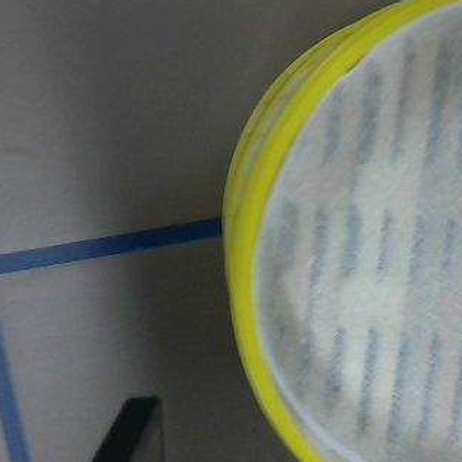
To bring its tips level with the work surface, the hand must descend 21 centimetres.
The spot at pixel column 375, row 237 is 9 centimetres above the work surface.
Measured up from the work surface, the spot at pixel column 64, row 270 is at 0 centimetres.
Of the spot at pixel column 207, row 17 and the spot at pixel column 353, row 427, the spot at pixel column 207, row 17 is lower.
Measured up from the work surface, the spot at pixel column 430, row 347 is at 9 centimetres.
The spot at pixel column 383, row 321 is 9 centimetres above the work surface.
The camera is 36 centimetres above the work surface.
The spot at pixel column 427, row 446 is 9 centimetres above the work surface.
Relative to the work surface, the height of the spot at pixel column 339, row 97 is 9 centimetres.
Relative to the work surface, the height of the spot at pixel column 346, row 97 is 9 centimetres.
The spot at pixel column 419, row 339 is 9 centimetres above the work surface.
